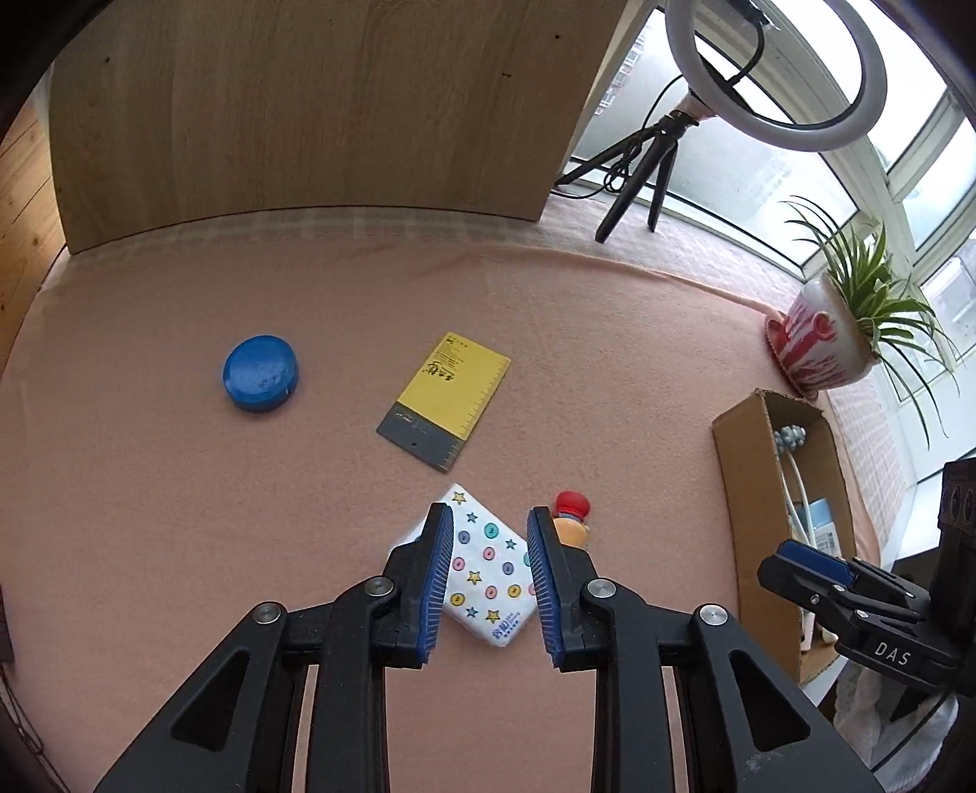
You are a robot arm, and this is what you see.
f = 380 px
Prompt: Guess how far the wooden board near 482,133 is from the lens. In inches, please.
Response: Approximately 10.7 inches.

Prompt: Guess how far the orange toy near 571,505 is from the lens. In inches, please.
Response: Approximately 8.7 inches.

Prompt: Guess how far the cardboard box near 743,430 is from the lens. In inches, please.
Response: Approximately 10.6 inches.

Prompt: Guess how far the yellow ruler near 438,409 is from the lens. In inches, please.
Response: Approximately 9.2 inches.

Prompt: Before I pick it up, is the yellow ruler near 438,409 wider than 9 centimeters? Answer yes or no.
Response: No.

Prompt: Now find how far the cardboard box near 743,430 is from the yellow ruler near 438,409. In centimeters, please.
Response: ~25.2 centimeters

